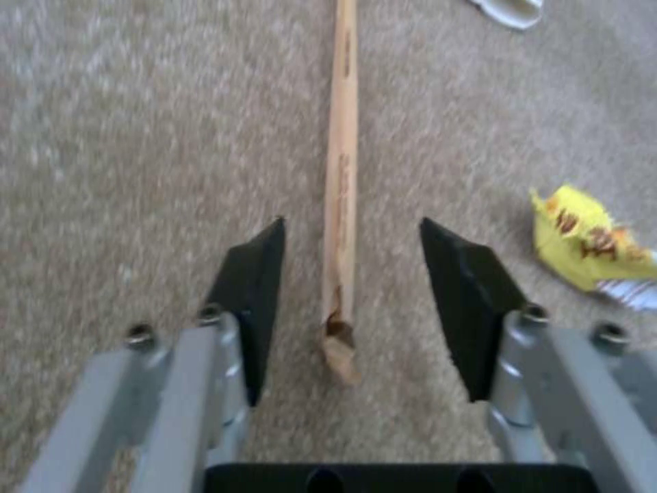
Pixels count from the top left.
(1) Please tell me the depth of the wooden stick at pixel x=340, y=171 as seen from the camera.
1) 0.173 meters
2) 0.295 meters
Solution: 1) 0.173 meters
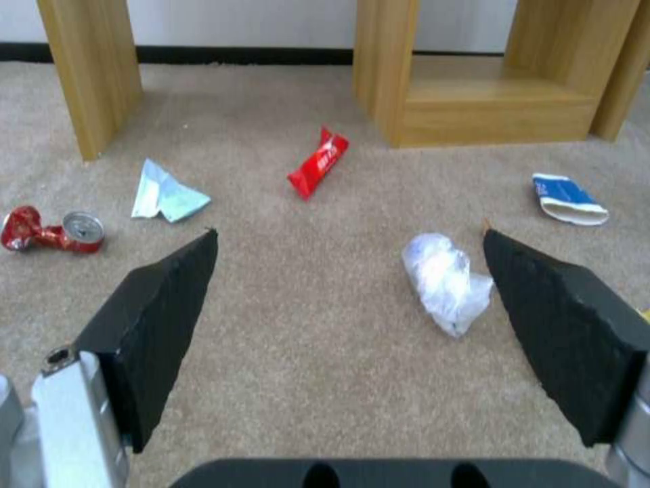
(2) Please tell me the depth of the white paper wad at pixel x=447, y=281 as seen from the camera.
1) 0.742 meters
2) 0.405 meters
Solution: 2) 0.405 meters
